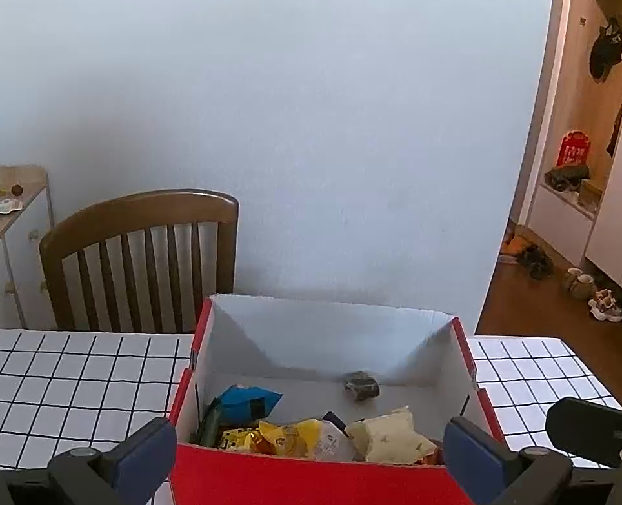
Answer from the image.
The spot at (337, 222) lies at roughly 4.2 feet from the camera.
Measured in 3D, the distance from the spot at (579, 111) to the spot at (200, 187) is 8.7 feet.
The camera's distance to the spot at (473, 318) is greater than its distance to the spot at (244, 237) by 0.9 feet.
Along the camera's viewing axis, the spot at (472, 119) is 3.9 feet out.
